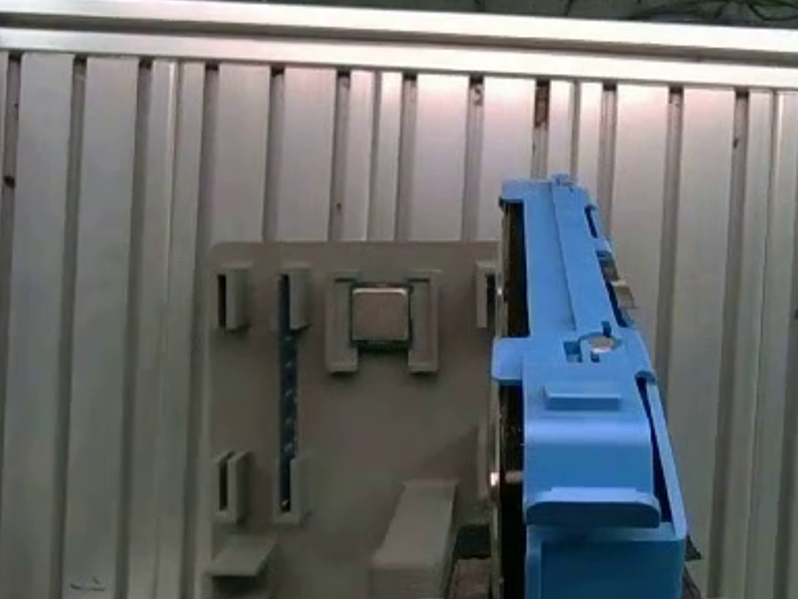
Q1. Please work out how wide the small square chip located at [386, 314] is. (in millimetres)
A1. It measures about 34 mm.

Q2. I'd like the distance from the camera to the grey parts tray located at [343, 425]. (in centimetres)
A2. It's 48.8 cm away.

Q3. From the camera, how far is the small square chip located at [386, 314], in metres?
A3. Looks like 0.474 m.

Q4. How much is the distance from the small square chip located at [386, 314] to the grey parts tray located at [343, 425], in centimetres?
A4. Close to 7.4 cm.

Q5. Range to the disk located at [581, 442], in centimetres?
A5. It's about 10.7 cm away.

